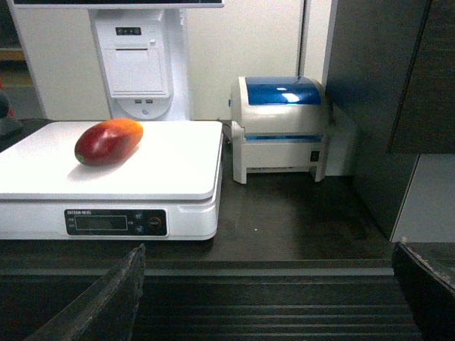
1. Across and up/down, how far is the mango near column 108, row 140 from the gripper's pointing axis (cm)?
18.7 to the left; 8.0 down
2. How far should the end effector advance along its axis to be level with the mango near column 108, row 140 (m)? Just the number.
0.303
